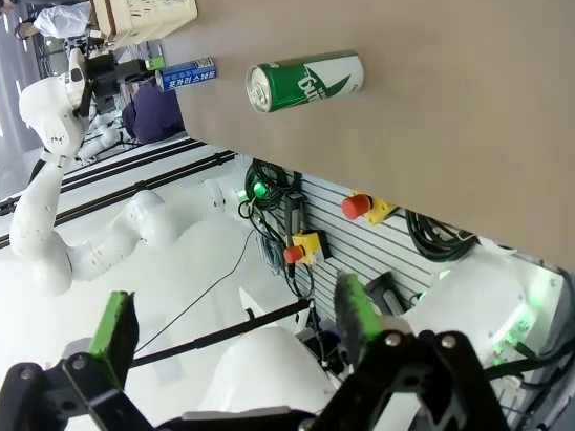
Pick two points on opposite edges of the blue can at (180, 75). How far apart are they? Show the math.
True span: about 12.8 cm
Opposite edges: (160, 81), (215, 66)
Apparent span = sqrt((215 - 160)^2 + (81 - 66)^2) = 57 px
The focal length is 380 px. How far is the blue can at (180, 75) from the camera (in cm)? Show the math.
Depth = focal length * true span / apparent span = 380 * 12.8 / 57 = 85.3 cm
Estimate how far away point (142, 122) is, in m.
2.289
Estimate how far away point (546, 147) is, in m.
0.238
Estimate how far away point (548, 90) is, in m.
0.221
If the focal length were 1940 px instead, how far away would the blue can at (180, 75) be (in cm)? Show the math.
Depth = focal length * true span / apparent span = 1940 * 12.8 / 57 = 435.6 cm
